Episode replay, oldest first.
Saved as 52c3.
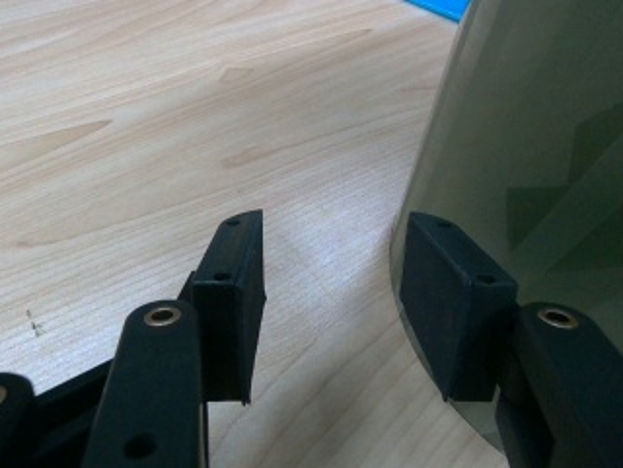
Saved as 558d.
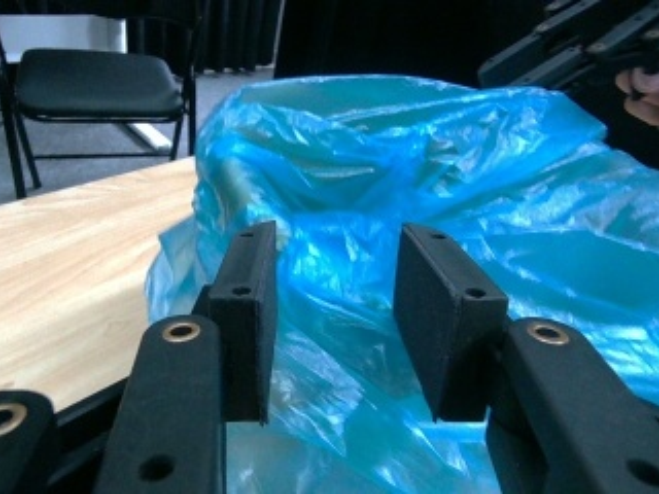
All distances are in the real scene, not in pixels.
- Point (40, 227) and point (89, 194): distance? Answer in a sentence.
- The distance from point (40, 227) to point (89, 194) is 6.7 centimeters.
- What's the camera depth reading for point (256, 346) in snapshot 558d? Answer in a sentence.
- The range from the camera to point (256, 346) in snapshot 558d is 7.4 centimeters.
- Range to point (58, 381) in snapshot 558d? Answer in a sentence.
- From where the picture was taken, point (58, 381) in snapshot 558d is about 27.9 centimeters away.
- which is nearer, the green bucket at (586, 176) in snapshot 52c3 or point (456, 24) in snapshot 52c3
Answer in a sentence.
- Depth-wise, of the green bucket at (586, 176) in snapshot 52c3 and point (456, 24) in snapshot 52c3, the nearer is the green bucket at (586, 176) in snapshot 52c3.
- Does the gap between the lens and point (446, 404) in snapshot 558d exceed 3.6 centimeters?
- yes
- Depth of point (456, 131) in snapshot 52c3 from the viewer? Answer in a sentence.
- Point (456, 131) in snapshot 52c3 has a depth from the camera of 11.3 centimeters.
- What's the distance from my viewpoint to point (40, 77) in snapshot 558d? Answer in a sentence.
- The camera is separated from point (40, 77) in snapshot 558d by 100.8 centimeters.
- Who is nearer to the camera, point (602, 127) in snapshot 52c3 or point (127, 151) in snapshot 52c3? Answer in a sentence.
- Comparing point (602, 127) in snapshot 52c3 with point (127, 151) in snapshot 52c3, the nearer to the camera is point (602, 127) in snapshot 52c3.
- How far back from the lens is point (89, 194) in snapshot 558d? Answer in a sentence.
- The estimated depth of point (89, 194) in snapshot 558d from the camera is 43.8 centimeters.
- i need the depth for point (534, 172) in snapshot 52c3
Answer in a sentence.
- The depth of point (534, 172) in snapshot 52c3 is 9.0 centimeters.
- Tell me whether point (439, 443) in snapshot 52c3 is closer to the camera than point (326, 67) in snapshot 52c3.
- yes
